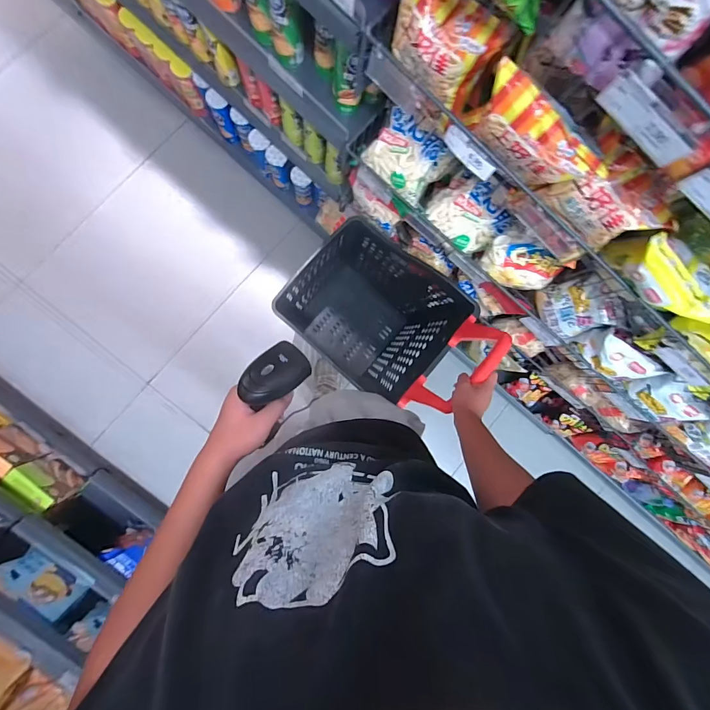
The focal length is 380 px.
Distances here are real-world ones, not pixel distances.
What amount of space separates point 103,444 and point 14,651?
2.224 ft

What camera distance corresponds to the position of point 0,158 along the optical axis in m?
1.431

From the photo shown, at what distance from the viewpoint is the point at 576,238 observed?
573 mm

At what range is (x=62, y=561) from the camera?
1.064 metres

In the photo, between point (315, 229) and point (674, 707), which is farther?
point (315, 229)

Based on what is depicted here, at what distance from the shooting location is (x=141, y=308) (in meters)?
1.519

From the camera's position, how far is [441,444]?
4.163 feet

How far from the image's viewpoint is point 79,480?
4.205ft

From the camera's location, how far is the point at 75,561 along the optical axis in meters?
1.082

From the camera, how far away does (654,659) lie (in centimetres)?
19.7

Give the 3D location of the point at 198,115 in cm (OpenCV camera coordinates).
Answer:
(-57.4, -88.8, 138.1)

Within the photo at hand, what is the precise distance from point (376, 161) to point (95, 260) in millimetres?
1230

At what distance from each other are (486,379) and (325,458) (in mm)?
439

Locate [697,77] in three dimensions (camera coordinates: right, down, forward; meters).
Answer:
(0.364, -0.295, 0.365)

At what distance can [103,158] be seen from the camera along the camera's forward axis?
4.814 ft

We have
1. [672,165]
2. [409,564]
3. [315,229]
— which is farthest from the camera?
[315,229]

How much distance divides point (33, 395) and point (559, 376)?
1.782 meters

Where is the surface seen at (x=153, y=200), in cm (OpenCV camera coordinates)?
(-78.9, -61.6, 150.3)

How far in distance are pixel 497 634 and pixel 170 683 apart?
0.185 m

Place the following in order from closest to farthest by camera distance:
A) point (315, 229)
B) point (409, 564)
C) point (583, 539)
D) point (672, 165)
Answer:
point (409, 564) → point (583, 539) → point (672, 165) → point (315, 229)

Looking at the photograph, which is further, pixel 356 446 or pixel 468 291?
pixel 468 291

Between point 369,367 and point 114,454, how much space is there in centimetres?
96.6

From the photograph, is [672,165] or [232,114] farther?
[232,114]
